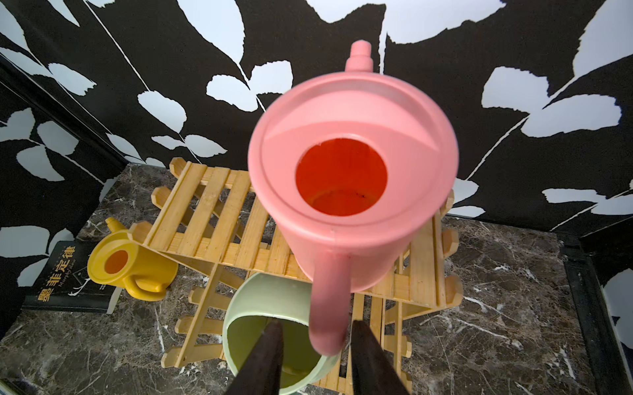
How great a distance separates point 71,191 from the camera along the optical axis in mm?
577

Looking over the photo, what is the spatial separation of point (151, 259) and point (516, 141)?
0.65m

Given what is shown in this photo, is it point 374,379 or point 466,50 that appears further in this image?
point 466,50

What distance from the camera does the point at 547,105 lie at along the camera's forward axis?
27.4 cm

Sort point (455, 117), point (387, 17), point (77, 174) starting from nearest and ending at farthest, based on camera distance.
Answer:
point (387, 17) < point (455, 117) < point (77, 174)

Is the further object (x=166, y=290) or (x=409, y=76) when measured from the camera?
(x=166, y=290)

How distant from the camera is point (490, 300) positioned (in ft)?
1.37

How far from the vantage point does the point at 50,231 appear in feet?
1.80

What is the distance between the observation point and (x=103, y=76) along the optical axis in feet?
1.36

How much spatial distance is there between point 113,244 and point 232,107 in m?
0.32

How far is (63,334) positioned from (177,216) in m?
0.51

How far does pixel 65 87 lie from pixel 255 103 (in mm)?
436

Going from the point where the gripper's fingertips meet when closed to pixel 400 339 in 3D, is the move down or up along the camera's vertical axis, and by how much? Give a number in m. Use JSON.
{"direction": "down", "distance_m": 0.108}

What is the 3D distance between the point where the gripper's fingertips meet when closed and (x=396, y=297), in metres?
0.11

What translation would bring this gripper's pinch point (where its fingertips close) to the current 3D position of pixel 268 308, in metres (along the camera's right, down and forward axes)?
(-0.045, 0.048, 0.126)

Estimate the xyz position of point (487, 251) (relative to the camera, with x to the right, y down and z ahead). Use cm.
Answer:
(35.7, 9.4, 45.6)

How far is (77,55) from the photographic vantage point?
0.39 metres

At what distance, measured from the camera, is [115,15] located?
313mm

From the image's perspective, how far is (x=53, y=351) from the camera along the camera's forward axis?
1.476ft

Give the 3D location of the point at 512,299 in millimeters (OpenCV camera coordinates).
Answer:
(372, 168, 414)

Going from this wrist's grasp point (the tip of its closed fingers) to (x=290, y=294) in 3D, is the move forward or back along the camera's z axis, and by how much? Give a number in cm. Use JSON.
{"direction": "forward", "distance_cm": 13.3}

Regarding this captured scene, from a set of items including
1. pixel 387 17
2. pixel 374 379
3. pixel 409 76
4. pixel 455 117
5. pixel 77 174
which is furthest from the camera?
pixel 77 174

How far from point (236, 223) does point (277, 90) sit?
0.738 ft

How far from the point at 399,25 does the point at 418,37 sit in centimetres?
2.5

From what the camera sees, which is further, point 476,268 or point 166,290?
point 166,290

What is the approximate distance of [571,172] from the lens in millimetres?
346

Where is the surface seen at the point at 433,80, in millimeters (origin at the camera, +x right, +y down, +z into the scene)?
(153, -146, 284)
